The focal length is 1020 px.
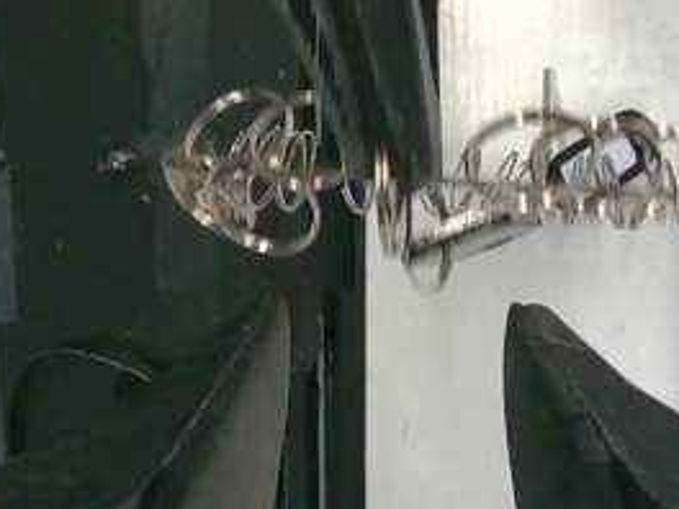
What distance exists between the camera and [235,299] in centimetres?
40.3

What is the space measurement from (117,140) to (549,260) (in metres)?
0.177

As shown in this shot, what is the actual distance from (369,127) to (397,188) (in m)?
0.013

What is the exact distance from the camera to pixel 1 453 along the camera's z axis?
0.451 meters

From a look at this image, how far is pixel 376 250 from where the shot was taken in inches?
15.20

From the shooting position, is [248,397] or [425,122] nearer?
[248,397]

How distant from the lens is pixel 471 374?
37.7cm

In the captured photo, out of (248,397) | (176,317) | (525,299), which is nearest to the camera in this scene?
(248,397)

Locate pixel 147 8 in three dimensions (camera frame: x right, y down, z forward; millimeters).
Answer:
(-74, -96, 396)

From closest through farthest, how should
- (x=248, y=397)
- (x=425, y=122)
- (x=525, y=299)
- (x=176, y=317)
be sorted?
1. (x=248, y=397)
2. (x=425, y=122)
3. (x=525, y=299)
4. (x=176, y=317)

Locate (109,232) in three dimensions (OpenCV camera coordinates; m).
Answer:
(-0.092, -0.009, 0.416)

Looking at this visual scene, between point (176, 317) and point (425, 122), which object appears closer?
point (425, 122)

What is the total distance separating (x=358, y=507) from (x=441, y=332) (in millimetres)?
79

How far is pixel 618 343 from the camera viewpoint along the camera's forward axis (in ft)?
1.172

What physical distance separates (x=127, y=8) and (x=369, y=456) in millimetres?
198

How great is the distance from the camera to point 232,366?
0.380 feet

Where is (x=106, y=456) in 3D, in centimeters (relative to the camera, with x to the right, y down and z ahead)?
(-2.0, 1.7, 9.1)

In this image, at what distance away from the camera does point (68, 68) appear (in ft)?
1.348

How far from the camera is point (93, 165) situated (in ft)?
1.359

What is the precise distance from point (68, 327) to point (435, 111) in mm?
308

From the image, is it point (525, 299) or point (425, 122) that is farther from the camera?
point (525, 299)

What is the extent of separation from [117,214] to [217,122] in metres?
0.058

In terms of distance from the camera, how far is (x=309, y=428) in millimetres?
405
